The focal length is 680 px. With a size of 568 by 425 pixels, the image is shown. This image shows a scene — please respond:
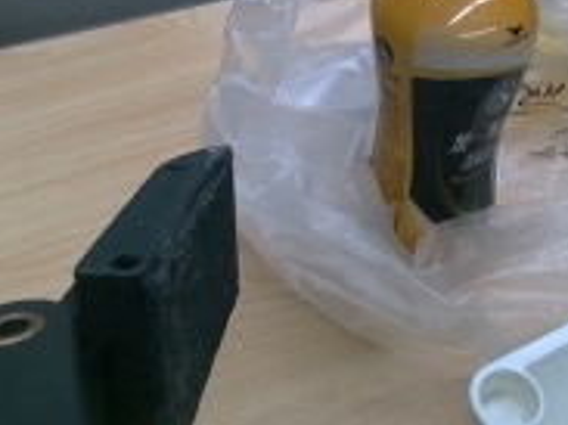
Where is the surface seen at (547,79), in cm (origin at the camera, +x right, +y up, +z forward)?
(14.2, 7.1, 34.4)

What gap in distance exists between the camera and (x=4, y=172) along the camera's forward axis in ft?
1.166

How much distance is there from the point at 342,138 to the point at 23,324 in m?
0.176

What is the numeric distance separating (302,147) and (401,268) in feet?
0.211

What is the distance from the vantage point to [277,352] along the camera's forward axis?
0.901 feet

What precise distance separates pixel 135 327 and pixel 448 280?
0.437 feet

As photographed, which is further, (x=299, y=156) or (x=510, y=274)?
(x=299, y=156)

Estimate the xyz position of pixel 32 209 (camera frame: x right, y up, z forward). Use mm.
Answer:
(-118, 2, 336)

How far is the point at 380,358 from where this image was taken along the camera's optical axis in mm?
270

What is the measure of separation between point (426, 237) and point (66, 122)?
24.4 cm

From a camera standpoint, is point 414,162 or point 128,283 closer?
point 128,283

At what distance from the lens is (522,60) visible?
0.214m

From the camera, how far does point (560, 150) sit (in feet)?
1.125

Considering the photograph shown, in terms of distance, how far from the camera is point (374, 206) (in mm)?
237

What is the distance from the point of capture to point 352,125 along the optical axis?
23.6cm

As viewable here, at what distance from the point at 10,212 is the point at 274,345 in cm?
14.7

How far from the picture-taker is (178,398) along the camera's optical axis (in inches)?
3.11

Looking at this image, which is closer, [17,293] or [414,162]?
[414,162]

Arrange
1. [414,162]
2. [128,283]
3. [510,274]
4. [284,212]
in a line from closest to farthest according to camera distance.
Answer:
[128,283] → [510,274] → [284,212] → [414,162]

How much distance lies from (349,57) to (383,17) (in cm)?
9.5

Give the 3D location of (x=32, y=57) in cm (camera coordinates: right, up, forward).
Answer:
(-15.3, 9.6, 42.7)

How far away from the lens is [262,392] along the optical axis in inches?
10.37

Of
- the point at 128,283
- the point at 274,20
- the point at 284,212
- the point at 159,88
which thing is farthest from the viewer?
the point at 159,88
